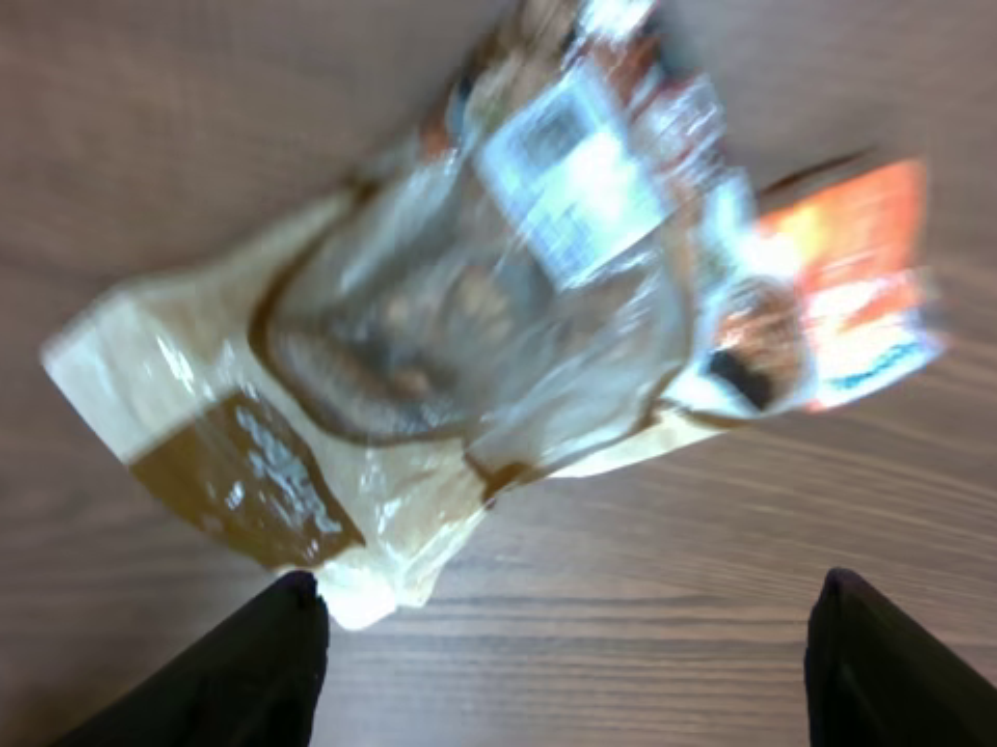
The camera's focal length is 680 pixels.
In the plane normal to the approach direction, the tool must move to align with the barcode label at column 561, row 173 by 0.4 inches to the right and 1.5 inches up.
The forward distance from the fingertips along the approach axis to the barcode label at column 561, row 173 is 5.2 inches.
The remaining forward travel before the fingers are even with the packet at column 524, row 312 is 5.0 inches.
